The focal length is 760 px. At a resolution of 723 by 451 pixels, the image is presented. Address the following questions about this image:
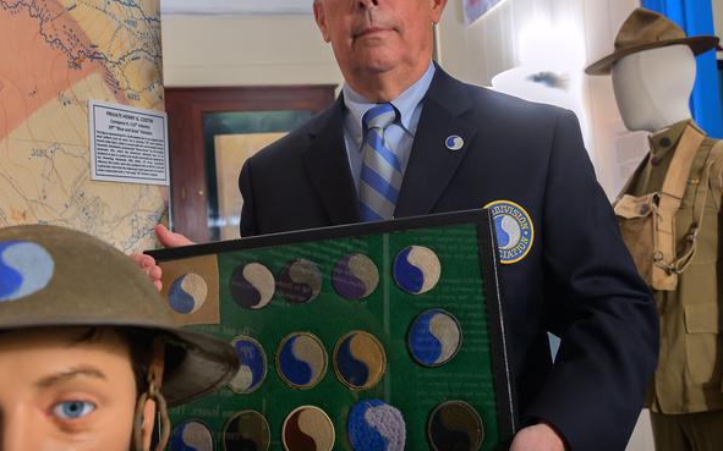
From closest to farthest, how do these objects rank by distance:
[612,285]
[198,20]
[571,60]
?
[612,285] < [571,60] < [198,20]

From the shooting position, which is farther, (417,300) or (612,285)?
(612,285)

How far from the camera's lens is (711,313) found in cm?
234

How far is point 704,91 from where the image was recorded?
2751 mm

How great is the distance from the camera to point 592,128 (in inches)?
129

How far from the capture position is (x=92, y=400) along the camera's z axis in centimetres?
79

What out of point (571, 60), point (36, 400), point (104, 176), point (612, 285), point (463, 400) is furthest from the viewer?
point (571, 60)

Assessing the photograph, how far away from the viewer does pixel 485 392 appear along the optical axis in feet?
3.48

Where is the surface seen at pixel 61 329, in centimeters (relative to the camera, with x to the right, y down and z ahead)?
(-31, 11, 77)

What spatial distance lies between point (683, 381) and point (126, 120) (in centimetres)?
179

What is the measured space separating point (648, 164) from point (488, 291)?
1.74 metres

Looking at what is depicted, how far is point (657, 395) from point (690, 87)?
0.99 meters

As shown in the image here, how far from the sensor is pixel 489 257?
106cm

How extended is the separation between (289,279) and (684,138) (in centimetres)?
176

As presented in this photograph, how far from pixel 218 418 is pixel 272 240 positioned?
28 cm

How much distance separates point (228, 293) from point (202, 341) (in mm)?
290

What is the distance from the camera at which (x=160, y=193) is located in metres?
1.68

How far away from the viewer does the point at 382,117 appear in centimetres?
141

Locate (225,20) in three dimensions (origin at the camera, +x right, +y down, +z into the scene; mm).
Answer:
(-1093, -1654, 6012)

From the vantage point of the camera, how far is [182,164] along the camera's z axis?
20.0ft

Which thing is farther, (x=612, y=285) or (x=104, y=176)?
(x=104, y=176)

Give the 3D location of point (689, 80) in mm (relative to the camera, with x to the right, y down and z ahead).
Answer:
(1051, -469, 2488)

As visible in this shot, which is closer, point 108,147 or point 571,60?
point 108,147
